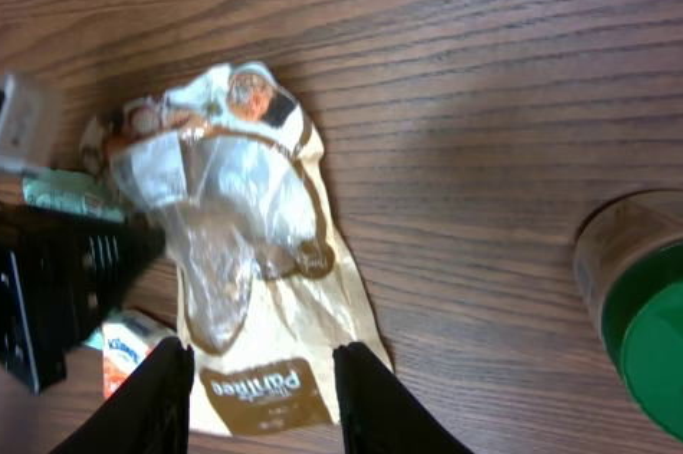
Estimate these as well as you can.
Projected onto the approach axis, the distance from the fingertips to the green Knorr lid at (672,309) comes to 0.04 m.
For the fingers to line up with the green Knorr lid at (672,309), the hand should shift 0.12 m to the right.
